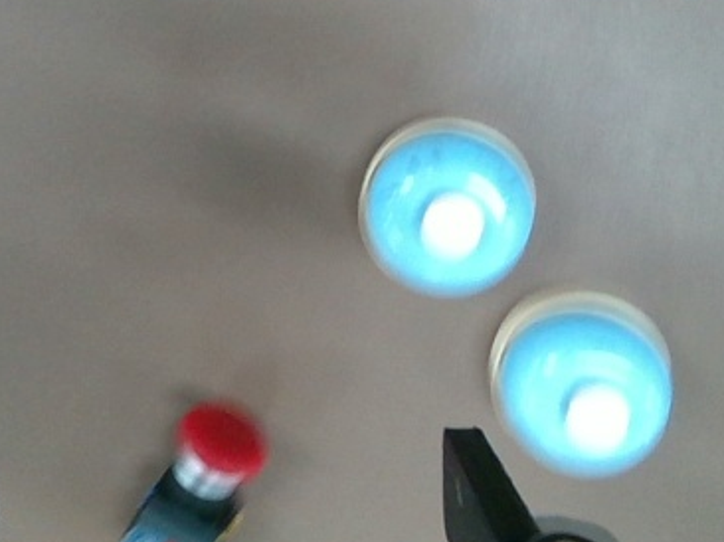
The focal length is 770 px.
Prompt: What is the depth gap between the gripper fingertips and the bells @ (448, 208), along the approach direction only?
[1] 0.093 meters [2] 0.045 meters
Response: [1]

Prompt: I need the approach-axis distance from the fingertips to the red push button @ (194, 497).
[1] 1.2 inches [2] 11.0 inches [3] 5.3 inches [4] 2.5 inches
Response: [3]

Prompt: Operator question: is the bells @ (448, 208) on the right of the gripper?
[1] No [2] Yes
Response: [2]

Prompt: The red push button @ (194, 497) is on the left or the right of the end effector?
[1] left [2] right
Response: [1]

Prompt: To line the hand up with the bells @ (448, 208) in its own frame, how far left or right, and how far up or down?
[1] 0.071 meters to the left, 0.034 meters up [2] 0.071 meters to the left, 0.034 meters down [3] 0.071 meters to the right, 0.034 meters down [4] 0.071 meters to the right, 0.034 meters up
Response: [4]

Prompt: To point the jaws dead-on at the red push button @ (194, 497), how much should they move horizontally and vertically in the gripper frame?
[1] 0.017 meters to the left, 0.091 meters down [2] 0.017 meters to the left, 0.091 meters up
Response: [1]

